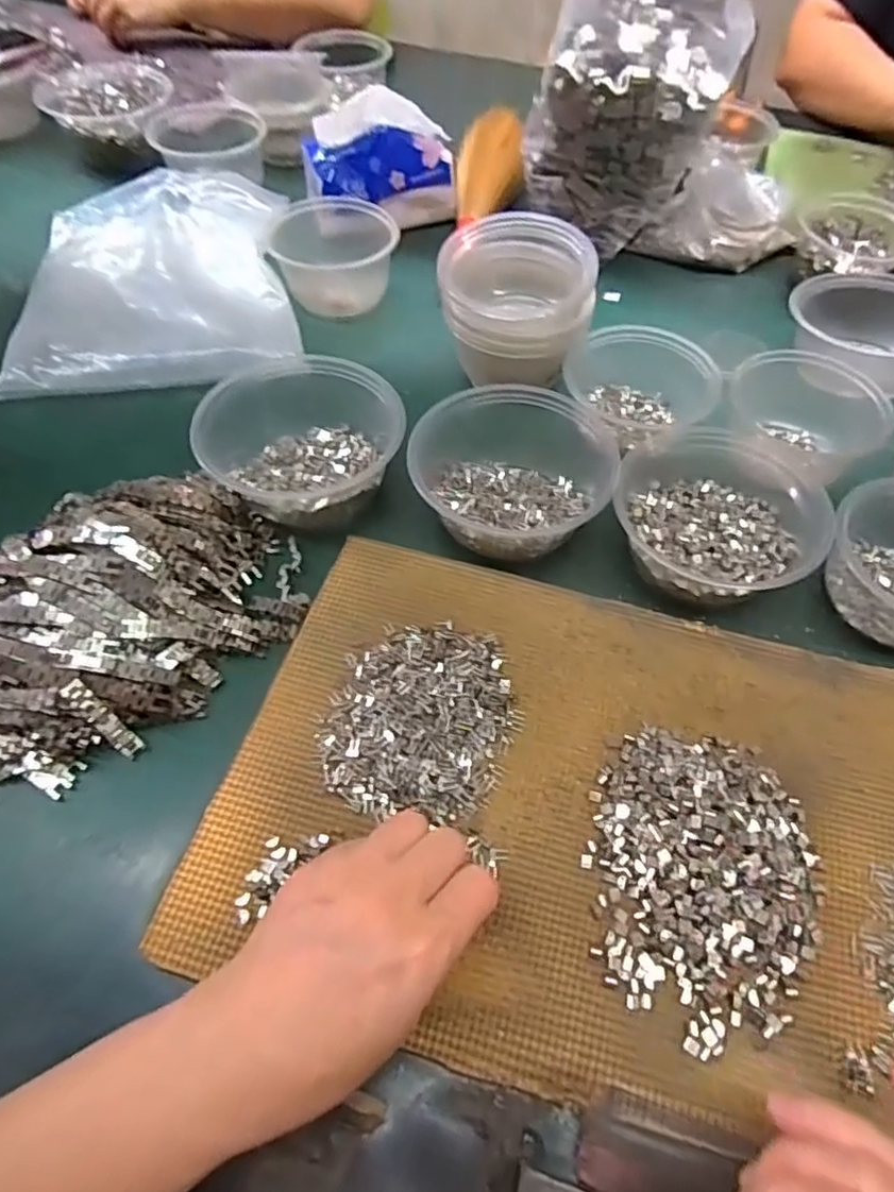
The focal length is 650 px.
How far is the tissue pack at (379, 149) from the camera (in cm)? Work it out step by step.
Opposite edges: (302, 155), (453, 155)
Physical size ~ 15.0 cm
Size in pixels = 453 - 302 = 151 px
Distance from the camera = focal length * physical size / size in pixels = 650 * 15.0 / 151 = 64.6 cm
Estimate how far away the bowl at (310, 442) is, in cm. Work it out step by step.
Opposite edges: (189, 434), (406, 434)
Physical size ~ 15.4 cm
Size in pixels = 406 - 189 = 217 px
Distance from the camera = focal length * physical size / size in pixels = 650 * 15.4 / 217 = 46.1 cm
